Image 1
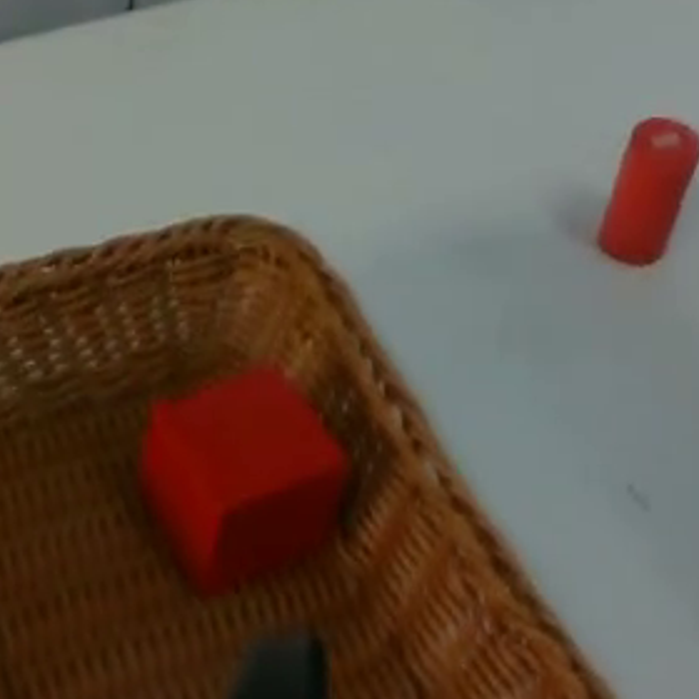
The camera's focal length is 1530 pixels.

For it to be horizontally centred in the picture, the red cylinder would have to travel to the left.
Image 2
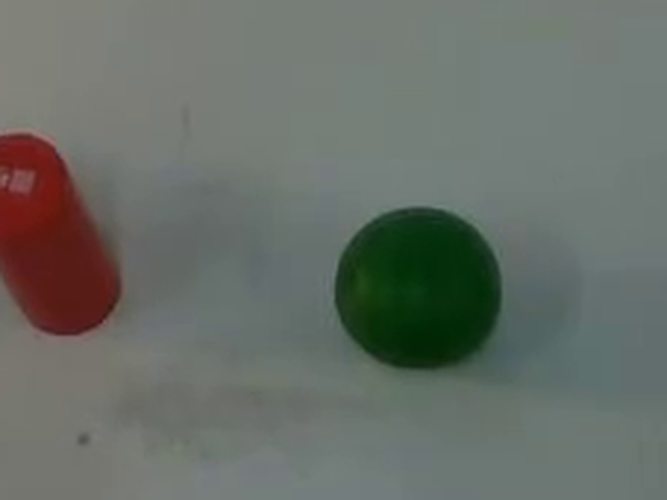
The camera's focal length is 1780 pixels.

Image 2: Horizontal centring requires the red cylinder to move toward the right.
